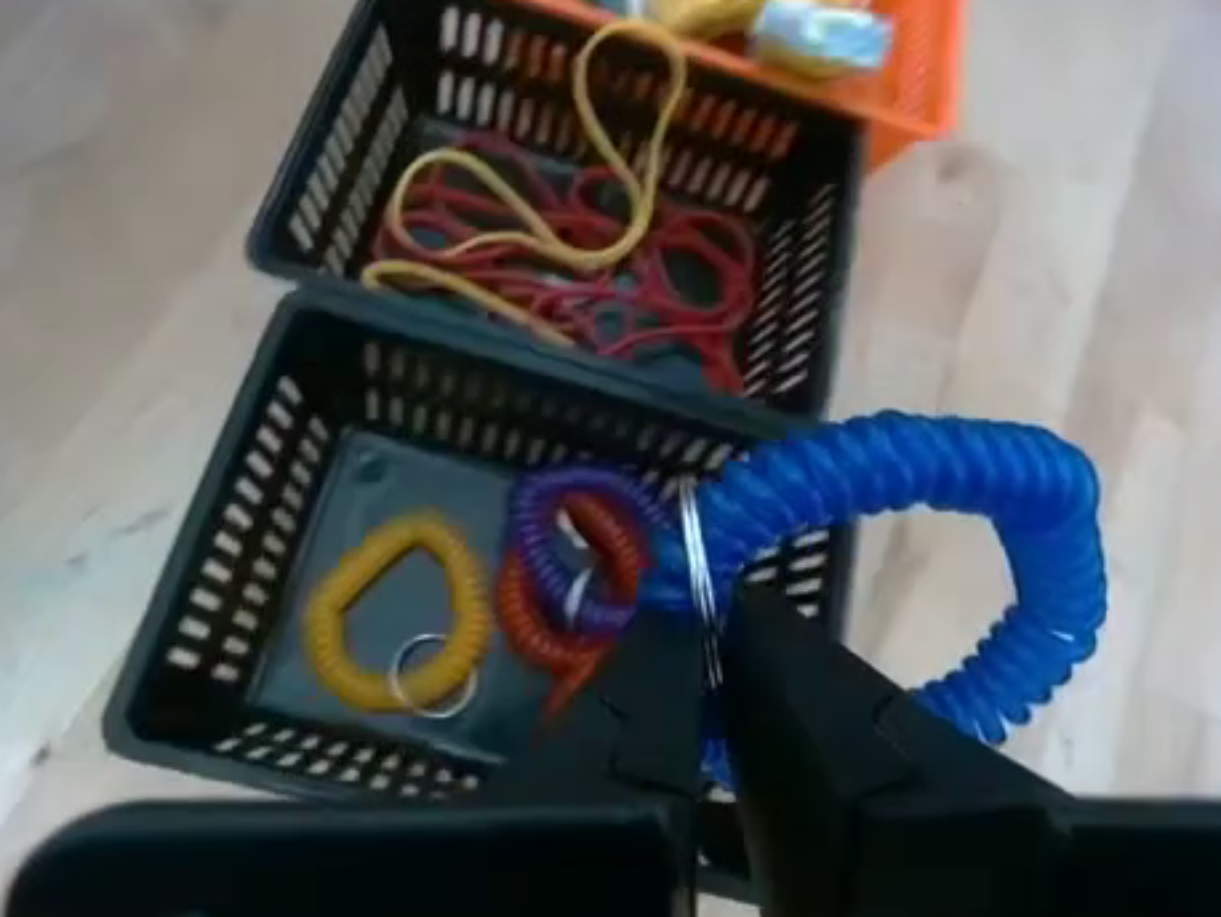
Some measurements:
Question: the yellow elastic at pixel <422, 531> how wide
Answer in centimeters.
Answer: 5.1 cm

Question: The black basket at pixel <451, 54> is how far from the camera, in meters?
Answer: 0.273 m

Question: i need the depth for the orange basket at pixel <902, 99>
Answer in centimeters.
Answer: 29.0 cm

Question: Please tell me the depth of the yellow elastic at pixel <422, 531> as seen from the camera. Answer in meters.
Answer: 0.243 m

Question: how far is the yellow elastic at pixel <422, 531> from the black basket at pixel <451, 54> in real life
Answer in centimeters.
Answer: 15.2 cm

